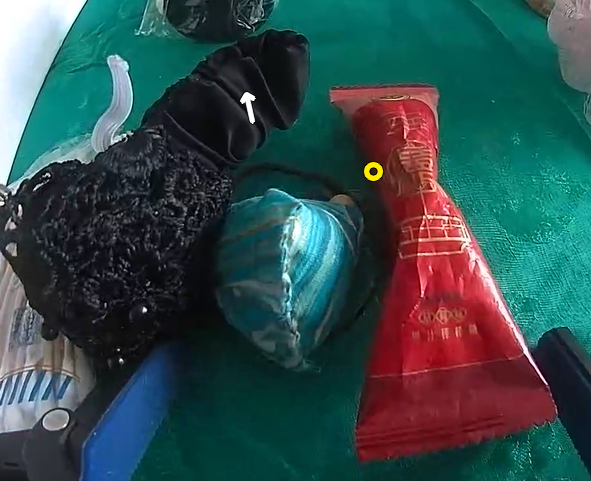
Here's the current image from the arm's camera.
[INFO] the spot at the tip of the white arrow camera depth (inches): 4.7
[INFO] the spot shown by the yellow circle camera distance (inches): 4.7
